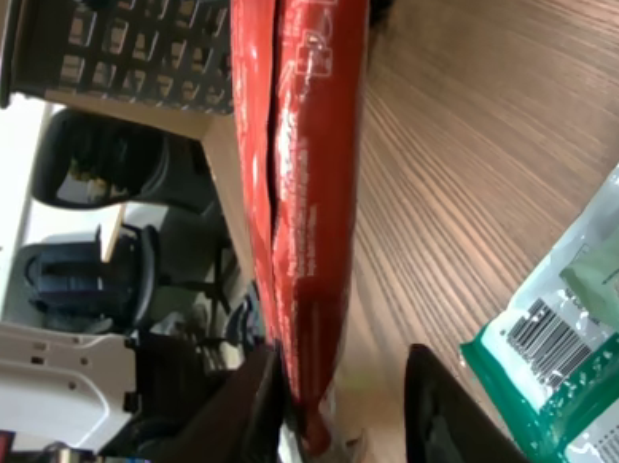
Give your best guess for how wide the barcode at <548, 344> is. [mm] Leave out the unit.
34
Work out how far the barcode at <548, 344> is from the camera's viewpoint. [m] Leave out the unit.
0.255
